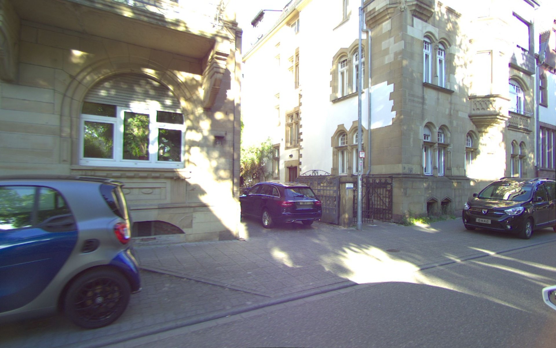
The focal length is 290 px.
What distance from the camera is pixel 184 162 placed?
267 inches

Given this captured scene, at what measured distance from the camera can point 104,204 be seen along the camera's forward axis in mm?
3091

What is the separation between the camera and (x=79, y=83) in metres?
5.73

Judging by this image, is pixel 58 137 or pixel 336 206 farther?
pixel 336 206

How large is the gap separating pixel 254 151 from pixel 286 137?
2.35m

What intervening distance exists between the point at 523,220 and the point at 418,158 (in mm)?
3893

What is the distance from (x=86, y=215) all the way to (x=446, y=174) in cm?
1333

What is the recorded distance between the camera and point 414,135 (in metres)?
11.3

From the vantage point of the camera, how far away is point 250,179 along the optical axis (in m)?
23.7

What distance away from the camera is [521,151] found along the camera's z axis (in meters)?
17.0

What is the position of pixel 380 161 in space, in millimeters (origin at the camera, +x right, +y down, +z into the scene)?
(4094, -560, 11623)

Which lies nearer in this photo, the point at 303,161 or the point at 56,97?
the point at 56,97

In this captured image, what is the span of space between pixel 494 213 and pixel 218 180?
827 centimetres

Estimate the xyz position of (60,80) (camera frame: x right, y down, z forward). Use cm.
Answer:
(-423, -177, 549)

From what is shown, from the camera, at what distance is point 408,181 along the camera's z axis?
35.9ft

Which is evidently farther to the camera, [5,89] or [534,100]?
[534,100]

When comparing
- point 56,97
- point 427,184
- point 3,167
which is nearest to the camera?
point 3,167

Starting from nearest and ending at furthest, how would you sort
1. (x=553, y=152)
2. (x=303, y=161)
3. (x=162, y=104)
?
1. (x=162, y=104)
2. (x=303, y=161)
3. (x=553, y=152)

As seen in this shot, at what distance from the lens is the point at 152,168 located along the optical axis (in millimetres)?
6255

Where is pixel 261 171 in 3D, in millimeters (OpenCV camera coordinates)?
(-1273, -322, 20028)

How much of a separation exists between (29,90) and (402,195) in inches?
432

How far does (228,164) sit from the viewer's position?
23.8 feet

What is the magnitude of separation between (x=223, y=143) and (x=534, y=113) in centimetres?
2028
